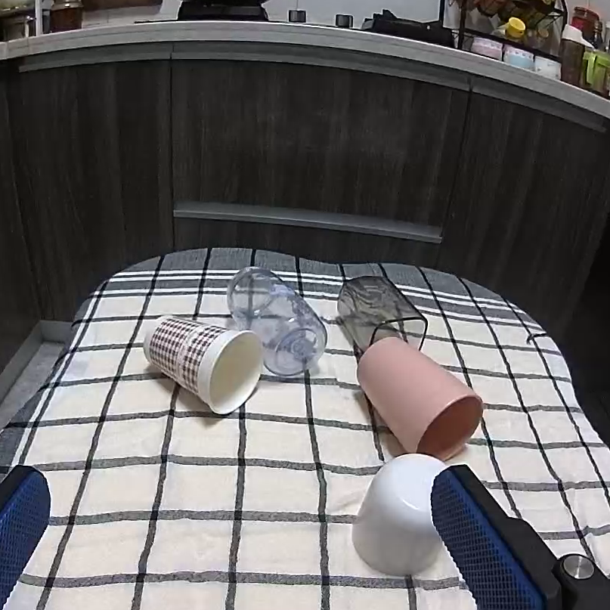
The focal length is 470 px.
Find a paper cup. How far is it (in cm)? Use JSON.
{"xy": [204, 360], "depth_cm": 37.1}
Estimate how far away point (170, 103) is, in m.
0.838
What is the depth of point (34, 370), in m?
1.128
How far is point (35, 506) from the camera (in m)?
0.098
